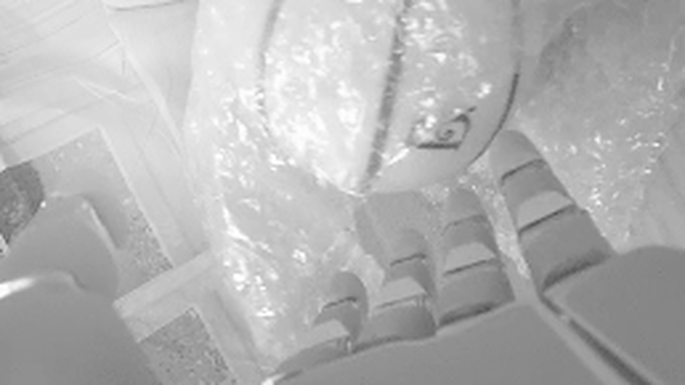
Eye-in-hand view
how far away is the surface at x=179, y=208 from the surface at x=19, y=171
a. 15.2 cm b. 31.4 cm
a.

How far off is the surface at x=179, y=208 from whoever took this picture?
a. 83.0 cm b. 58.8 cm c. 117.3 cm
b.

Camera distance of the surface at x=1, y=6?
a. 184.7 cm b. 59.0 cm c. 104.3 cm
b.

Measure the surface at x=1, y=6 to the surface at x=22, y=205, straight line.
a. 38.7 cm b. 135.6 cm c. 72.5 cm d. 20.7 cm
d.

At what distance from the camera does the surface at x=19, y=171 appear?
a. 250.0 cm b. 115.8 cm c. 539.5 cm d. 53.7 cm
d.

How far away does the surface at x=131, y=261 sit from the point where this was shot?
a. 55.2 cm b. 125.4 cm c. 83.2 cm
a.

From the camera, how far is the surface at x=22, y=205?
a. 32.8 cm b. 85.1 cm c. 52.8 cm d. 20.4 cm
c.

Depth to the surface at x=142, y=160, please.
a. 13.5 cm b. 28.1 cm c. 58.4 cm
c.

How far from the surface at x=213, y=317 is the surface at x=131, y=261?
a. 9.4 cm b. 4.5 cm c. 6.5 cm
a.

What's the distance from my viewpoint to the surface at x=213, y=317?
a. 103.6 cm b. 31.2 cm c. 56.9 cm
c.

